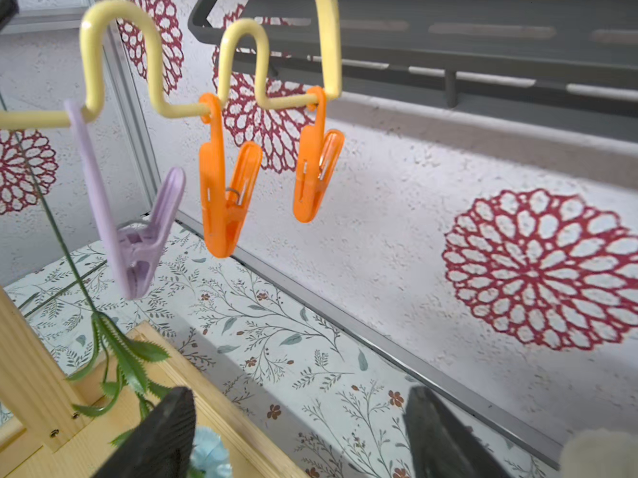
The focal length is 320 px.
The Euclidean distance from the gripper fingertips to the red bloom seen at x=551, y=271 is 32 cm.
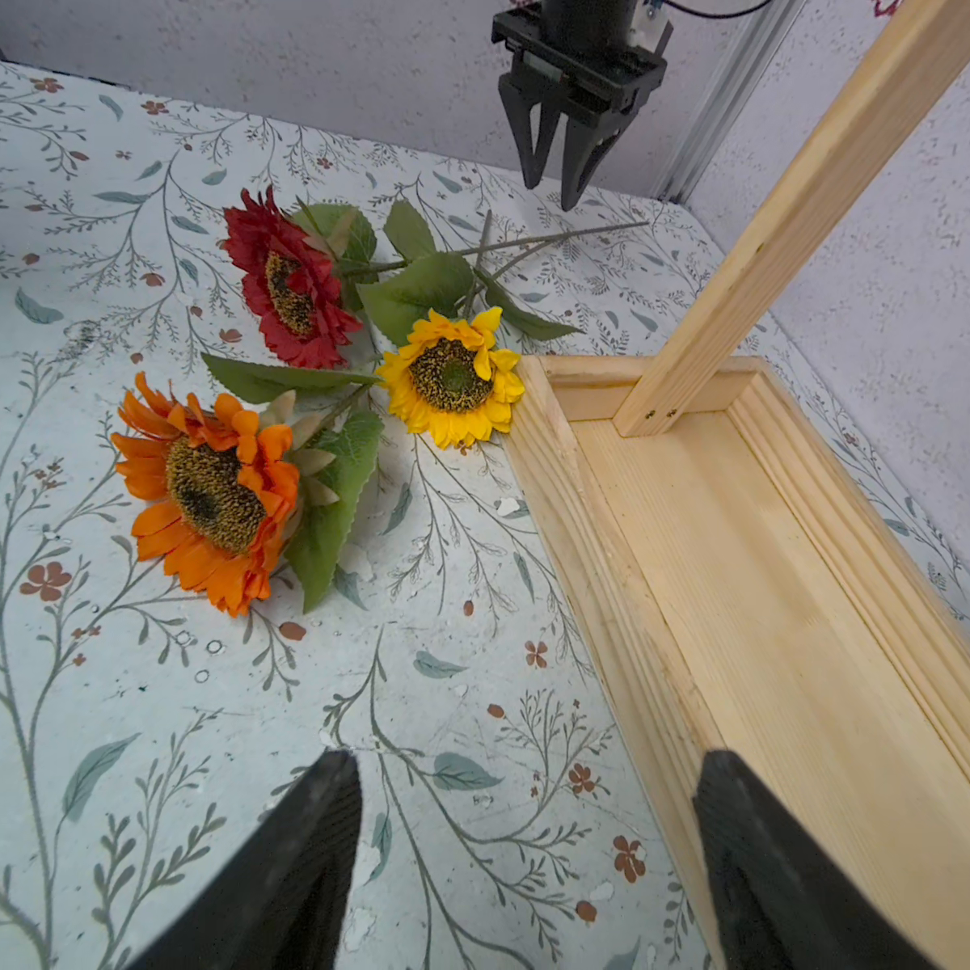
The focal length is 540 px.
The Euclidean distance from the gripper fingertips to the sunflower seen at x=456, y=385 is 26 cm.
